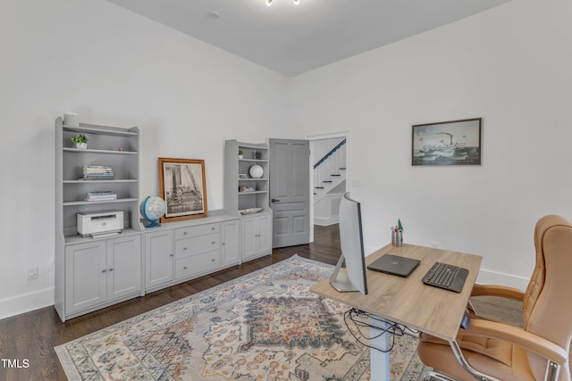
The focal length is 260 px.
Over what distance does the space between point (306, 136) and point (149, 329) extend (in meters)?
4.22

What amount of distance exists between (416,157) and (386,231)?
4.21 feet

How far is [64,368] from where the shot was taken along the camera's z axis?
6.29ft

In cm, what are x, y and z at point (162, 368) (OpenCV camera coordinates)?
(-91, 130, 192)

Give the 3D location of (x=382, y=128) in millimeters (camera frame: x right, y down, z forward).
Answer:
(1604, -1030, 4383)

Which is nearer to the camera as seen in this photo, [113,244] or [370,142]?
[113,244]

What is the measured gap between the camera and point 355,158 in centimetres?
471

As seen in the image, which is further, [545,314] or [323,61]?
[323,61]

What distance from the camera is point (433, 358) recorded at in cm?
135

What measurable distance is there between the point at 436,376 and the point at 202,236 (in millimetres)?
2948

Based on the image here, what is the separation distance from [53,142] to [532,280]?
4.20 meters

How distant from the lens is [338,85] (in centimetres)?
493

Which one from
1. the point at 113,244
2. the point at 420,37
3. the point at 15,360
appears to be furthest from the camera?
the point at 420,37

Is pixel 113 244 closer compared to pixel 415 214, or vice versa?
pixel 113 244

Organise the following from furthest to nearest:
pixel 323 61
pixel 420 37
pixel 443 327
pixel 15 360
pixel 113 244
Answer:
1. pixel 323 61
2. pixel 420 37
3. pixel 113 244
4. pixel 15 360
5. pixel 443 327

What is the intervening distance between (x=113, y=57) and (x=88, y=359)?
10.6 feet

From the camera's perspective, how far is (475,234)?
11.6 ft

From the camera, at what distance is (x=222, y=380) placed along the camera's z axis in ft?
5.98

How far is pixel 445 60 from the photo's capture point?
3.72 meters

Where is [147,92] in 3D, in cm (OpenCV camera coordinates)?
(-188, -133, 356)

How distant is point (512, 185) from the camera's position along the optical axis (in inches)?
128

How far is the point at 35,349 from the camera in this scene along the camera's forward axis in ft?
7.00

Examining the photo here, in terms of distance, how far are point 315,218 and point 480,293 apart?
19.1 feet
